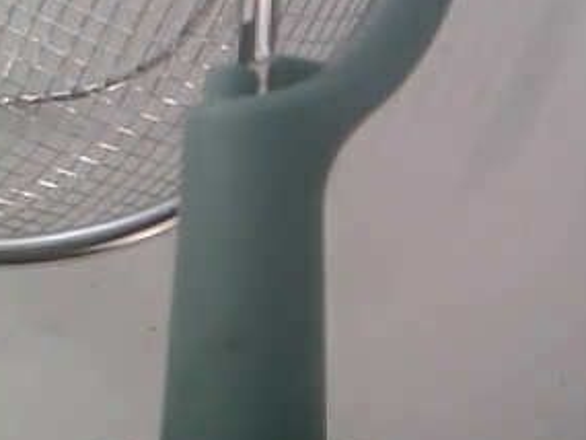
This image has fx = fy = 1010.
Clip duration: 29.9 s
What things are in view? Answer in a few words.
A green-handled utensil, a round wire mesh item, a pale surface
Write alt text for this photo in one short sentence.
Close-up of a green utensil handle beside a round wire mesh on a pale surface.
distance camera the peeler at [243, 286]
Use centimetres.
roughly 11.1 cm
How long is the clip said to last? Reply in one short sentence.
The clip lasts 29.9 s.
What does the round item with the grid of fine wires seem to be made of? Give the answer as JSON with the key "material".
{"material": "metal"}
